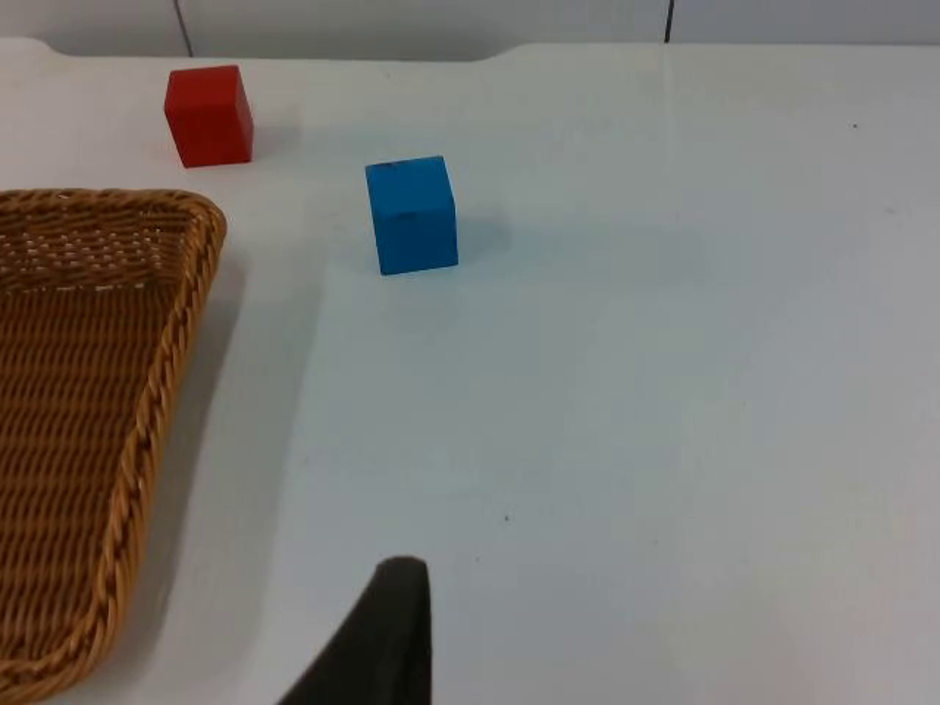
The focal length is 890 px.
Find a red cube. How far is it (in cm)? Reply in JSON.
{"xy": [207, 116], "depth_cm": 61.5}
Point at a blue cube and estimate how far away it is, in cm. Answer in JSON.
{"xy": [411, 215], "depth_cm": 52.6}
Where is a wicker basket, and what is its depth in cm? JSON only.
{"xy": [88, 442], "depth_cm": 47.2}
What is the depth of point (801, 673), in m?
0.393
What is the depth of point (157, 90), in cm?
71.3
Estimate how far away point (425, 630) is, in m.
0.104
